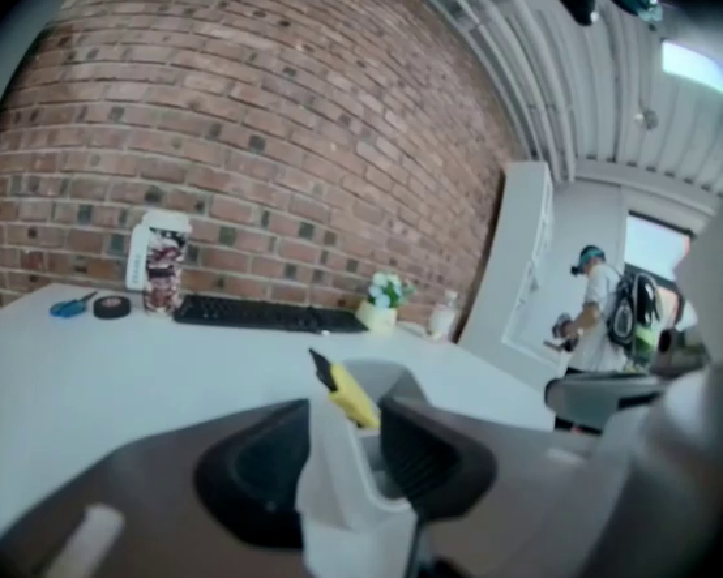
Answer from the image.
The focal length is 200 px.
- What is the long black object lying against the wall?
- a computer keyboard
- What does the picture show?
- A gripper holds a white container with a yellow and black tool in it, in front of a white desk by a brick wall, while a person with a backpack stands in the background.
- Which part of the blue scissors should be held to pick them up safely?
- handles
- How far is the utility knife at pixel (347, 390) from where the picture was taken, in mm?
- 113 mm.
